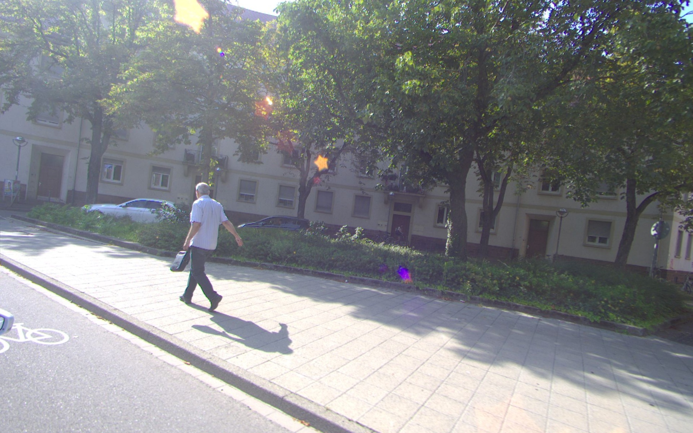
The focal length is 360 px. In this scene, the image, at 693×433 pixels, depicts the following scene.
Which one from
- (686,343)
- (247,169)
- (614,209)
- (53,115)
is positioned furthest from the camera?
(247,169)

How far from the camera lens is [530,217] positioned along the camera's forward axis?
2504cm

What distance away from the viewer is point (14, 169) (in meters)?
22.4

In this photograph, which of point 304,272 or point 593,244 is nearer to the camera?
point 304,272

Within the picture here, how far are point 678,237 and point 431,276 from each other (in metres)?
23.3

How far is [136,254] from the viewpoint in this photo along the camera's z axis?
8533 millimetres

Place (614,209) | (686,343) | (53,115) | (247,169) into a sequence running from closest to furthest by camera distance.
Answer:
(686,343)
(53,115)
(614,209)
(247,169)

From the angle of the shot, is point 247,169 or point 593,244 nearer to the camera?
point 593,244

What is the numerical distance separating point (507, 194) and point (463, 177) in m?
15.1

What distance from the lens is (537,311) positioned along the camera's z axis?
21.8ft

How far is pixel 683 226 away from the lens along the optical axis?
19.5m

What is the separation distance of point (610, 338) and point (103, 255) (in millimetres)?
9992

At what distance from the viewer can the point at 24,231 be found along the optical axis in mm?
11113

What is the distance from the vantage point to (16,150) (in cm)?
2239

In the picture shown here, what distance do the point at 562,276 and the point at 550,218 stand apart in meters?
18.4

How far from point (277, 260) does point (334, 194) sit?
19780 millimetres

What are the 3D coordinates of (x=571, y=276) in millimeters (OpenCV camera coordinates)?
(5355, 1152, 8526)

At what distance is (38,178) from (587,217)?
36.0 meters

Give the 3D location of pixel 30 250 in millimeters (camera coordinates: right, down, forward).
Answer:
(-6916, 505, 7762)

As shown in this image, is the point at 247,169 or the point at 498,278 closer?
the point at 498,278

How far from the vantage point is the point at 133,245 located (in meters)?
9.03

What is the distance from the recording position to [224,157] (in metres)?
27.0

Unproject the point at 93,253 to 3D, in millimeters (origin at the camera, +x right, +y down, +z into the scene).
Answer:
(-5766, 605, 8069)
